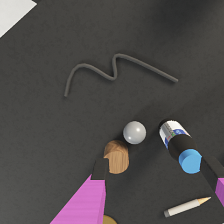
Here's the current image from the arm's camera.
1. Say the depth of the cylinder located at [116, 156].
about 30.0 cm
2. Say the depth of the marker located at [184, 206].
about 37.2 cm
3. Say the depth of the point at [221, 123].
about 31.3 cm
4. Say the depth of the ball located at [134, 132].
about 28.5 cm
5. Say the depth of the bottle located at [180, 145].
about 23.0 cm
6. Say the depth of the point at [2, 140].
about 35.0 cm
